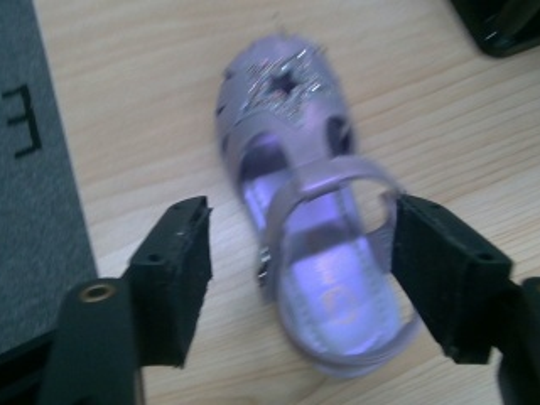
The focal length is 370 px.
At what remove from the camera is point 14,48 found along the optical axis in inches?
41.67

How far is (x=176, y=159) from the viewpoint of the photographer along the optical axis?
8.41 inches

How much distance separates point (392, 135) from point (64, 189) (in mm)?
942

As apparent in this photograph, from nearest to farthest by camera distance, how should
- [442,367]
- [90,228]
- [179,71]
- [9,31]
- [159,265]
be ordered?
[159,265] → [442,367] → [90,228] → [179,71] → [9,31]

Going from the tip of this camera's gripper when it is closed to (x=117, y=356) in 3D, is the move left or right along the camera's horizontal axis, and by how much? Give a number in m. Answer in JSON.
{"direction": "left", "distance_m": 0.030}

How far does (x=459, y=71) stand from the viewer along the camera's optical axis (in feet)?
0.735

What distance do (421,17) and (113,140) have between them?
0.682 feet

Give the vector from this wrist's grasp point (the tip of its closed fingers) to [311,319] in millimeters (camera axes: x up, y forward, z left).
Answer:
(-47, 57, -11)

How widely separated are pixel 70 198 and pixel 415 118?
933 millimetres

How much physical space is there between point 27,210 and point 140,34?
2.879 ft

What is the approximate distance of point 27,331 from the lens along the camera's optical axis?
0.837m

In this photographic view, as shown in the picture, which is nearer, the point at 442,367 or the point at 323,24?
the point at 442,367

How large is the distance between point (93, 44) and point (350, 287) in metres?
0.218

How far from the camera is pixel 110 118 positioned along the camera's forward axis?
22.1 cm

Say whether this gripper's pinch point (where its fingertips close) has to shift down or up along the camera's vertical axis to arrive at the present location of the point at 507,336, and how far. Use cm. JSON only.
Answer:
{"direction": "down", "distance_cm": 1.7}

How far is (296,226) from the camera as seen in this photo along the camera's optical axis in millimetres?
177

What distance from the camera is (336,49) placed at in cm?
23.0

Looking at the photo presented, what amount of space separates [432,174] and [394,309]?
8.1 centimetres

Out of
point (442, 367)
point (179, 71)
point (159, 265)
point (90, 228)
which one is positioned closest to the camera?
point (159, 265)

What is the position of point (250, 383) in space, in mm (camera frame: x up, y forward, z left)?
(-91, 183, 10)

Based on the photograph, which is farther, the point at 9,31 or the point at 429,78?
the point at 9,31

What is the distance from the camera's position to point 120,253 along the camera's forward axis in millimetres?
201

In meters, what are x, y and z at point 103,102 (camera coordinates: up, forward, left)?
(0.062, 0.224, 0.103)

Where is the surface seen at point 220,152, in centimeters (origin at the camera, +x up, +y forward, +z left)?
(2.9, 21.4, 2.9)

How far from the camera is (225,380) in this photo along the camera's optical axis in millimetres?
184

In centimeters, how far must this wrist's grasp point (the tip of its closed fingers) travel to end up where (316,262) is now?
6.8

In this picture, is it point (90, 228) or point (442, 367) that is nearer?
point (442, 367)
